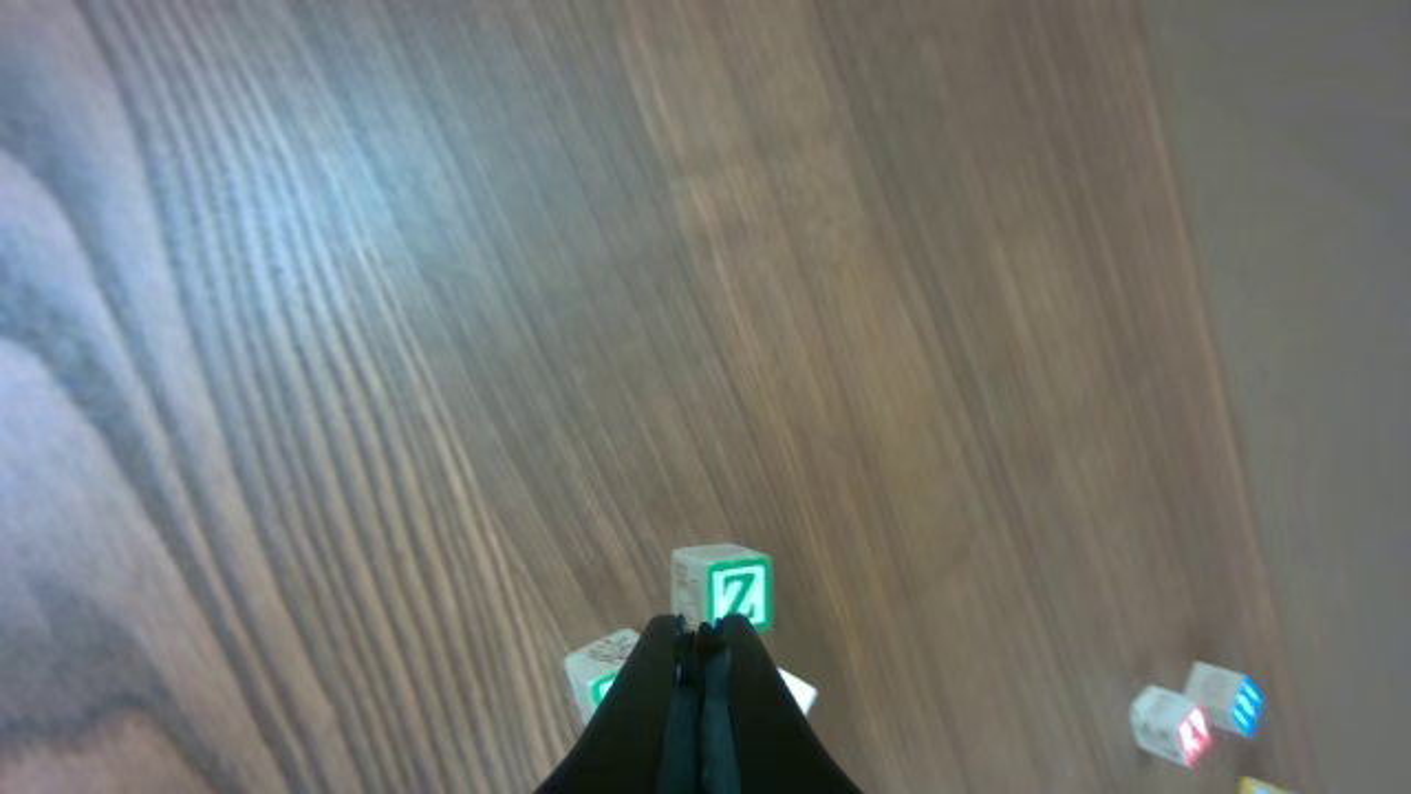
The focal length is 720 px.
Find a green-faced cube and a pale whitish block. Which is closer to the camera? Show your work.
Green-faced cube: pixel (722, 574), depth ≈ 27.6 cm
Pale whitish block: pixel (1173, 737), depth ≈ 43.1 cm
Comparison: 27.6 < 43.1
Closer: green-faced cube
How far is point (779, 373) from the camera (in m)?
0.328
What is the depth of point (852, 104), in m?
0.352
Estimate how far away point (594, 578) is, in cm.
28.4
